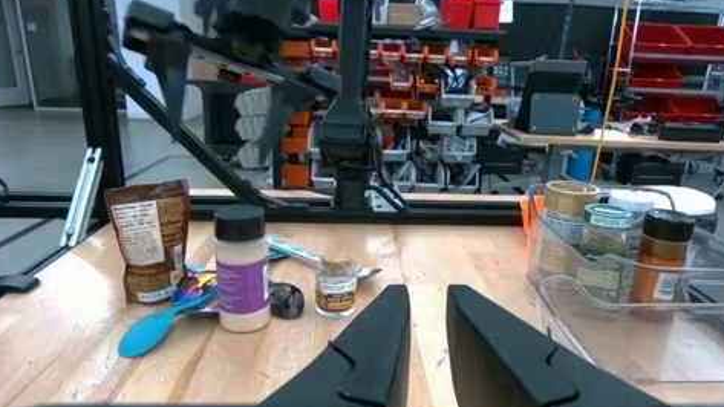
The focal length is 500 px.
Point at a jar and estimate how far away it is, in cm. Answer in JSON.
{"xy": [239, 221], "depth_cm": 42.3}
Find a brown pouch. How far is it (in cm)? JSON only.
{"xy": [147, 207], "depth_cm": 46.7}
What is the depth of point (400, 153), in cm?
230.7
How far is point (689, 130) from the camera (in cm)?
229.1
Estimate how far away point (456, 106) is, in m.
2.228
